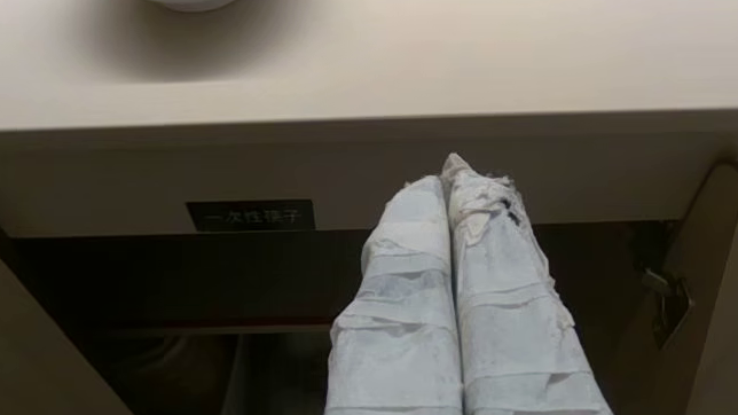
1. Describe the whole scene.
A gripper with two fingers wrapped in pale, worn tape reaches toward a light-coloured counter with a labelled front panel. Below the panel is a dark open space, with a metal hinge visible on the right. The bottom of a white object shows on the surface at the top of the view.
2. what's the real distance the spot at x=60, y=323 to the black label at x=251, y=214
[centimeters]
18.1 cm
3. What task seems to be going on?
Possibly reaching toward a drawer or cabinet
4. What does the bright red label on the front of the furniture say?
The label is actually black, and it reads 一次性筷子, which means disposable chopsticks.
